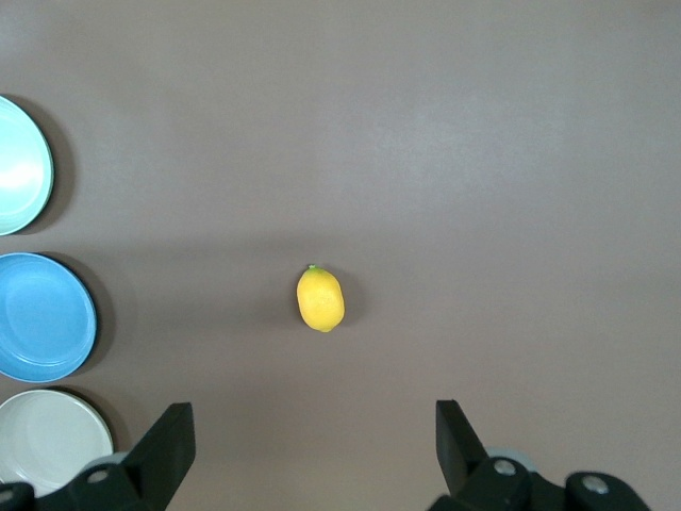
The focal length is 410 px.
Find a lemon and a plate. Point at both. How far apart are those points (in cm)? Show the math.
Lemon: pixel (320, 297), depth ≈ 53.4 cm
Plate: pixel (48, 318), depth ≈ 61.4 cm
Offset across the image ≈ 41.7 cm
Depth offset = 61.4 - 53.4 = 8.0 cm
Total distance = sqrt(offset across the image^2 + depth offset^2) = sqrt(41.7^2 + 8.0^2) = 42.5 cm
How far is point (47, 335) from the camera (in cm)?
61.8
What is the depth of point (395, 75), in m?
0.543
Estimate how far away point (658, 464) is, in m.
0.608
